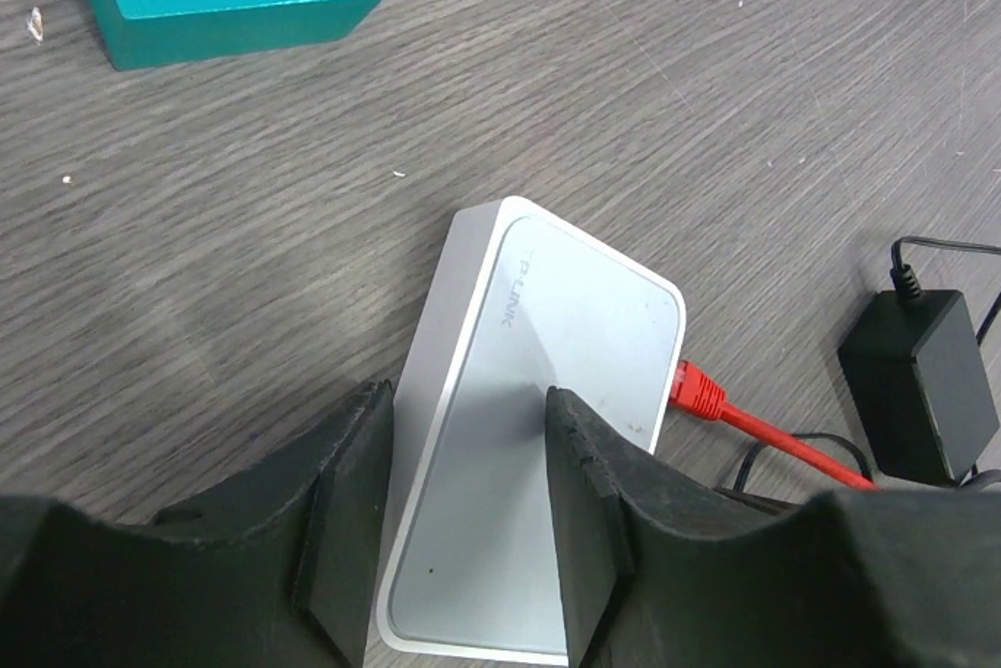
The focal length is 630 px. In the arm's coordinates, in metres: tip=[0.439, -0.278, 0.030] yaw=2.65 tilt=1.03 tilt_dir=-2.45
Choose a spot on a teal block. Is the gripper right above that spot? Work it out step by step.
Teal block: pixel (181, 13)
Going straight down, the gripper lands at: (465, 396)
Error right in the picture ≈ -0.064 m
Error up in the picture ≈ 0.069 m
Picture right, in the arm's axes = (cos(yaw), sin(yaw)) = (cos(2.65), sin(2.65)) = (-0.882, 0.472)
Picture up, in the arm's axes = (-sin(yaw), cos(yaw)) = (-0.472, -0.882)
Move = error right × picture right + error up × picture up = -0.064 × (-0.882, 0.472) + 0.069 × (-0.472, -0.882) = (0.024, -0.091) m
Target = tip + move = (0.439, -0.278) + (0.024, -0.091) = (0.463, -0.369) m
Distance to move = √(0.024² + (-0.091)²) = 0.094 m
Lined up (within 0.02 m)? 0.094 ≥ 0.02, so no
